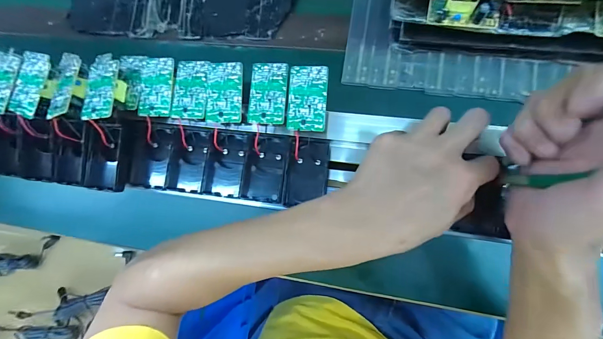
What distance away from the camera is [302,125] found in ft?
0.962

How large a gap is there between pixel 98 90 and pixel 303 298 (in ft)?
1.358

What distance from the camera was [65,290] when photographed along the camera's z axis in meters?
0.424

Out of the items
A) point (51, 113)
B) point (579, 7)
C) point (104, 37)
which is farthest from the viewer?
point (104, 37)

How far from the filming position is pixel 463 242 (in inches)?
13.87

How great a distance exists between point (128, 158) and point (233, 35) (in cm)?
21.5

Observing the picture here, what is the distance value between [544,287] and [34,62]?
1.680ft

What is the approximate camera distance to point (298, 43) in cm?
40.1

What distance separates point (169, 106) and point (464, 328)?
489 millimetres

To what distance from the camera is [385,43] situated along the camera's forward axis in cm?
37.0

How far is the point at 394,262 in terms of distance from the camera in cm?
36.6

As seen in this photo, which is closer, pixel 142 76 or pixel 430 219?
pixel 430 219

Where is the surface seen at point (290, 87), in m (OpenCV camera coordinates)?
(-0.011, -0.082, 0.299)

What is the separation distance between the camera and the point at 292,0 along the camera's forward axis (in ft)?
1.318

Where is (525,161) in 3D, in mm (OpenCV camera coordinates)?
(169, -6, 227)

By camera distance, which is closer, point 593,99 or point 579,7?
point 593,99

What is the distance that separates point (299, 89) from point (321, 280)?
0.748 feet

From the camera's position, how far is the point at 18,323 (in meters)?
0.421

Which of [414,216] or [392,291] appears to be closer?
[414,216]

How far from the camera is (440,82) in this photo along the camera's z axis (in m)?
0.354

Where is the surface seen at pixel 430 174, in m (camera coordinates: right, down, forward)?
(0.093, 0.004, 0.217)

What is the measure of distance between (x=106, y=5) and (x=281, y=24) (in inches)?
10.46

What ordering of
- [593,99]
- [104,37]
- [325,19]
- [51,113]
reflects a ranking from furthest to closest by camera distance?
[104,37], [325,19], [51,113], [593,99]
